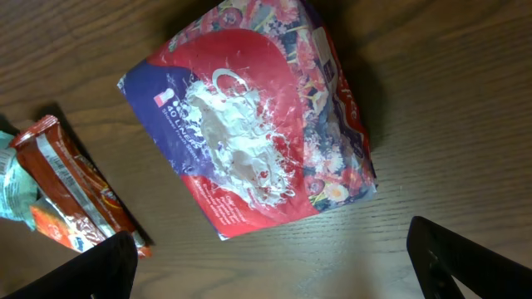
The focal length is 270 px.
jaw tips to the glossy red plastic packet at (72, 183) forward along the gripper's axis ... 14.4 centimetres
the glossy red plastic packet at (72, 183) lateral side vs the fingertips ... Left
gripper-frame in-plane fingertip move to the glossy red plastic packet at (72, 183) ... Left: 18.3 centimetres, down: 6.5 centimetres
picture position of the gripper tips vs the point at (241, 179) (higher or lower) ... Lower
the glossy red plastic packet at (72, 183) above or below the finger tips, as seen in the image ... Above
